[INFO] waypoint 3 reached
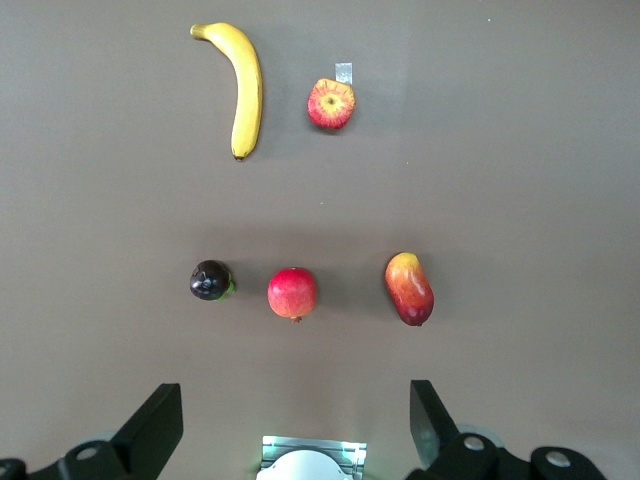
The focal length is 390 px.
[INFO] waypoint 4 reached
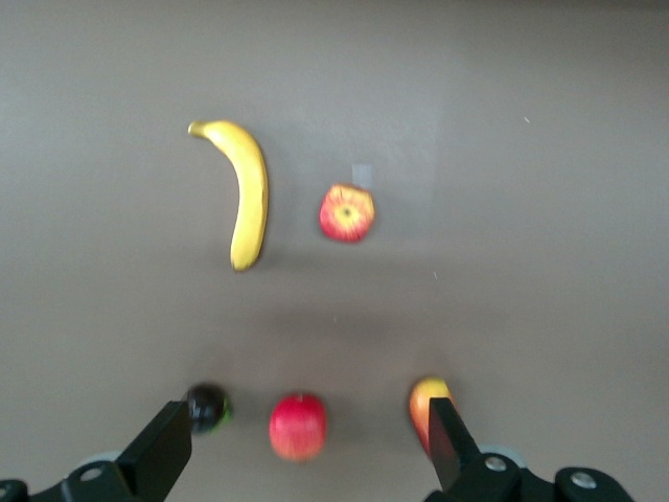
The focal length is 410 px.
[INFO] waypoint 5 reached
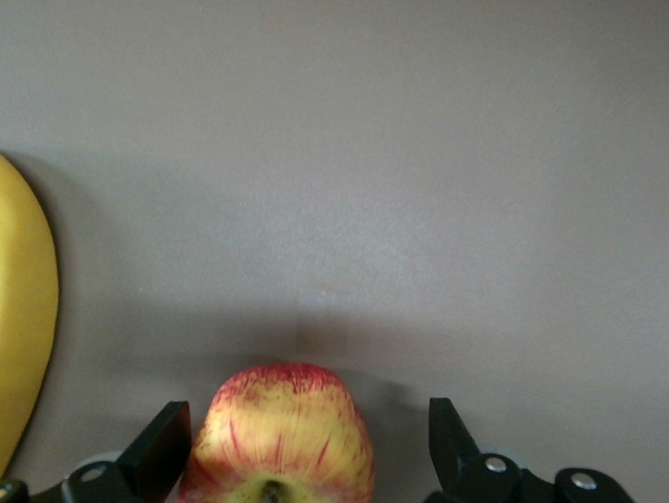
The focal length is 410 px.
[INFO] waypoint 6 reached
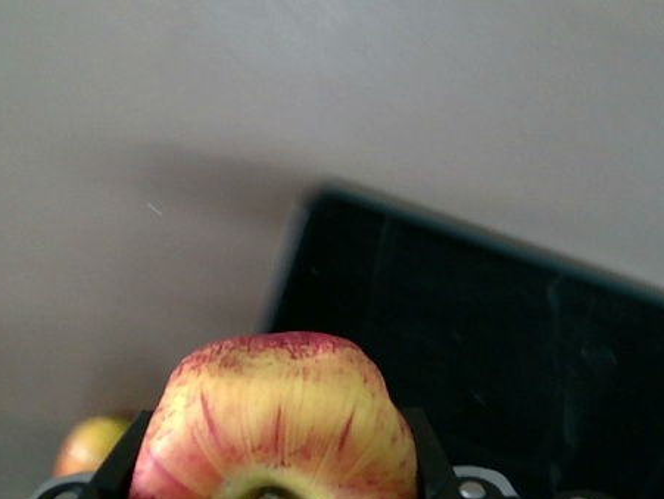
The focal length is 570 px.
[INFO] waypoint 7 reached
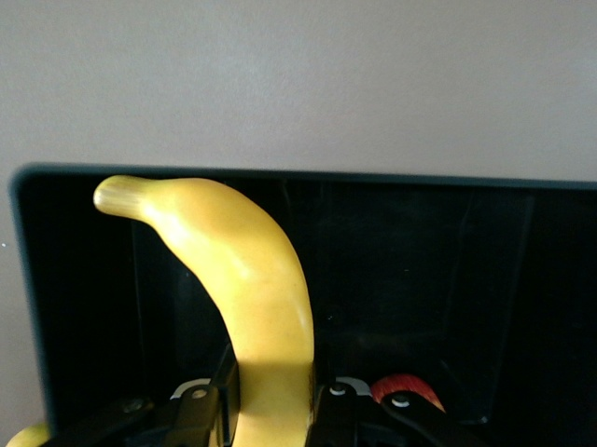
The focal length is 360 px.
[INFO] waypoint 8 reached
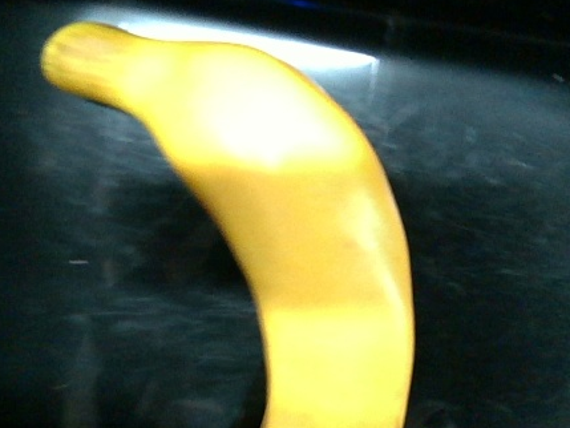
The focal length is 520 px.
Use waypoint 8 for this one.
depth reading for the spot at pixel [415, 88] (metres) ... 0.133
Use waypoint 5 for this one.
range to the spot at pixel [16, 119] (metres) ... 0.189
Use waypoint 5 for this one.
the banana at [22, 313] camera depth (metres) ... 0.162
